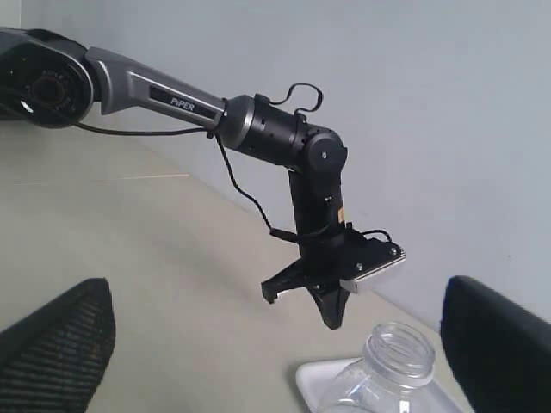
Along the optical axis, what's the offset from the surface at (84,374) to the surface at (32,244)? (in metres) Just about 0.565 metres.
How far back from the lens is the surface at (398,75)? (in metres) I'd estimate 0.672 metres.
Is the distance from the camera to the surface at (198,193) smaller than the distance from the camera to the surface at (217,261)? No.
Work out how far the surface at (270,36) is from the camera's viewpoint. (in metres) It's 0.832 metres away.
